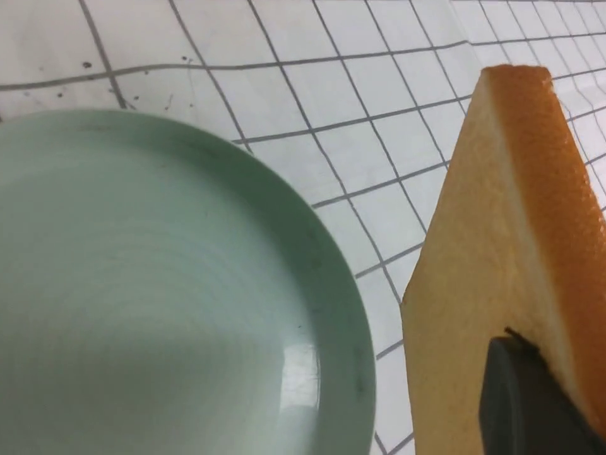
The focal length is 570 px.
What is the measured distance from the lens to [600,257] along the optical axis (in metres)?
0.092

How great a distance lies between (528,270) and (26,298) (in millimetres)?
171

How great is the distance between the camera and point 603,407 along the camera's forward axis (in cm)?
8.0

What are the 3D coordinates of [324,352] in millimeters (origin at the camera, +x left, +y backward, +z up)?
(-10, -260, -57)

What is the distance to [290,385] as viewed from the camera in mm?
247

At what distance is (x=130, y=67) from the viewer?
0.265 meters

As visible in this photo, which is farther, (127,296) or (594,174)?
(594,174)

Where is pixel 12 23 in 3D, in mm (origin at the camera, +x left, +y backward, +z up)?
(118, -241, 83)

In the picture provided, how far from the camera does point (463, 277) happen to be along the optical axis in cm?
14.4

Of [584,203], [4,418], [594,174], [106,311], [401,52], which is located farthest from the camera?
[594,174]

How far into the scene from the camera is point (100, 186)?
0.233m

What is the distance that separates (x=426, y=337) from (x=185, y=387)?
0.315 feet

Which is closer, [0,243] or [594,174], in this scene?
[0,243]

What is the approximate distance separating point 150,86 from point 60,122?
0.194ft

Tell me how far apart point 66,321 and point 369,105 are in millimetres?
226

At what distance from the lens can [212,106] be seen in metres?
0.284

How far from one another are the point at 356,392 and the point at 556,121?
0.168 meters

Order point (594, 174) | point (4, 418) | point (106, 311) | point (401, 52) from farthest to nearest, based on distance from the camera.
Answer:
point (594, 174)
point (401, 52)
point (106, 311)
point (4, 418)

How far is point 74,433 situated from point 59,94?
13.4cm

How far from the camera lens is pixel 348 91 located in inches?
13.85

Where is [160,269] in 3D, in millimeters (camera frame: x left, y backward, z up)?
(58, -234, -17)

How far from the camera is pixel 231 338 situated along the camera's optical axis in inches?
9.47
